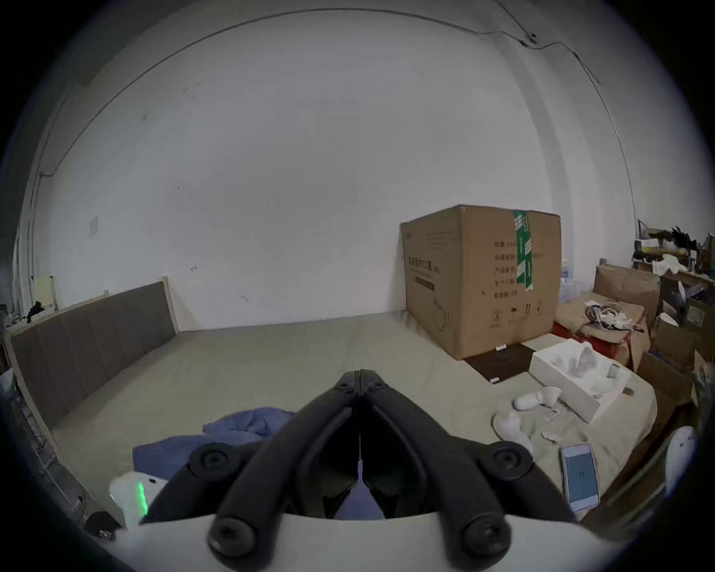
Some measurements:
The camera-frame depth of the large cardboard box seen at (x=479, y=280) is 0.58 m.
